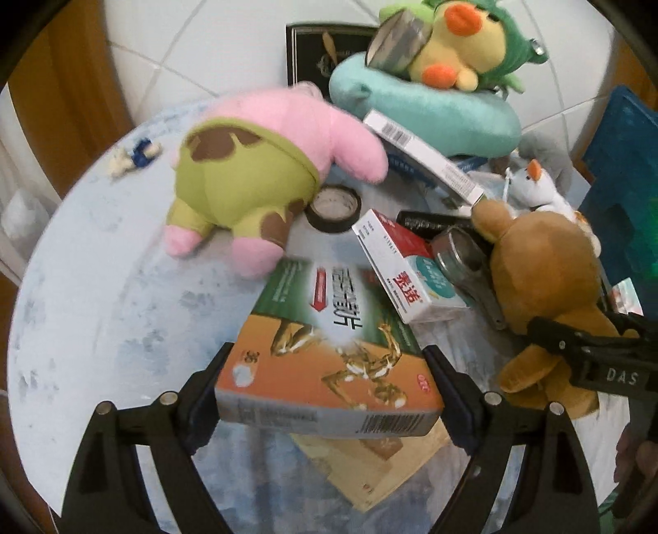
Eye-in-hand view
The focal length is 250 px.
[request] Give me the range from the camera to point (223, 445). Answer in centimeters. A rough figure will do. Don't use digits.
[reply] fourteen centimetres
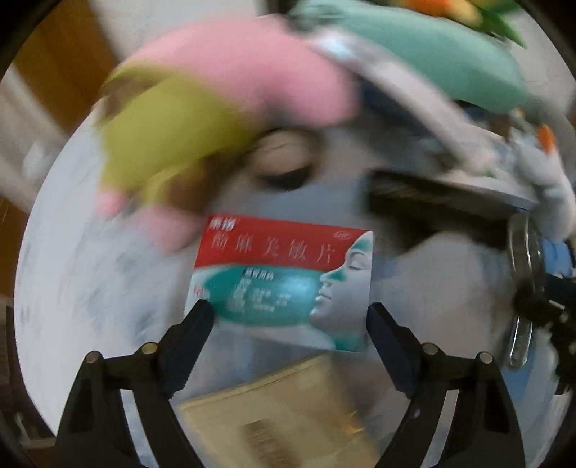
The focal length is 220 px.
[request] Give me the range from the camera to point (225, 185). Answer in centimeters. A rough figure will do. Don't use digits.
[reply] fifteen centimetres
